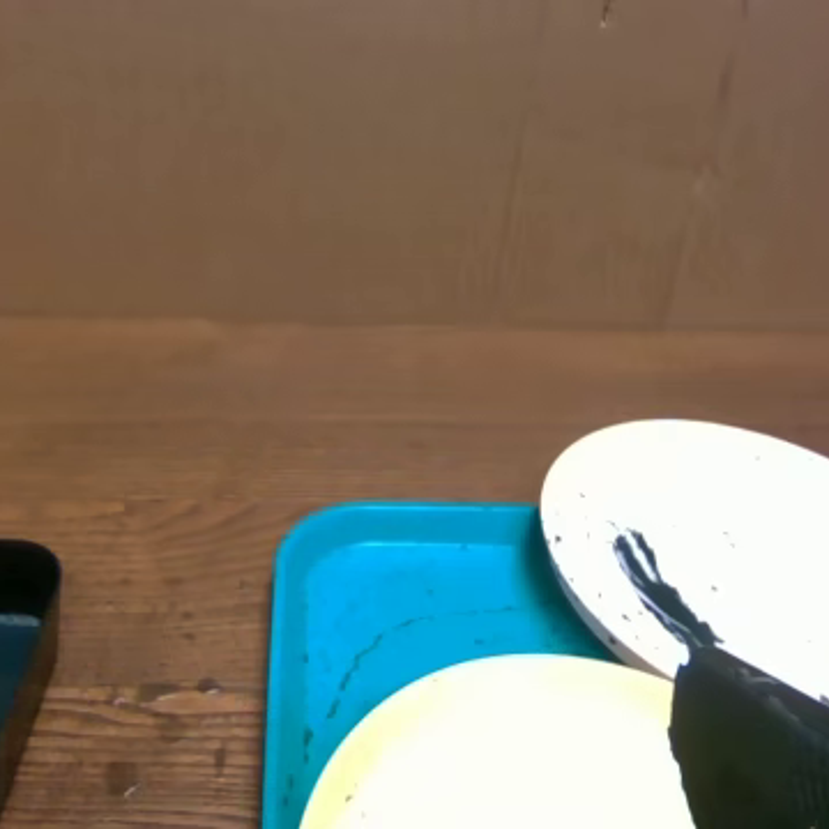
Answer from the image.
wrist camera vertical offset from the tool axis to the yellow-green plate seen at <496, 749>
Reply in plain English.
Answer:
In the wrist camera image, the vertical offset of the yellow-green plate seen at <496, 749> from the gripper's pointing line is 154 millimeters down.
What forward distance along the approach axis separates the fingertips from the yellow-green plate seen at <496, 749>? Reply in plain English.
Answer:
The fingertips would draw even with the yellow-green plate seen at <496, 749> after a forward move of 118 millimeters.
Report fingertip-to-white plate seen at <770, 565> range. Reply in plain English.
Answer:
The Euclidean distance from the gripper fingertips to the white plate seen at <770, 565> is 337 millimeters.
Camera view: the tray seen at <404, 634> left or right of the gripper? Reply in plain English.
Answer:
To line up with the tray seen at <404, 634>, the gripper must shift right.
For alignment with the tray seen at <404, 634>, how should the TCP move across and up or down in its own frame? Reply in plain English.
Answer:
The alignment correction needed for the tray seen at <404, 634> in the tool frame is 40 millimeters right and 152 millimeters down.
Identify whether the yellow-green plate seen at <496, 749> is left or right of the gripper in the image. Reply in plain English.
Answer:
To center on the yellow-green plate seen at <496, 749>, the arm must translate right.
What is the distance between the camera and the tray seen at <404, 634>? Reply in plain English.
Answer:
The tray seen at <404, 634> lies at roughly 319 millimeters from the camera.
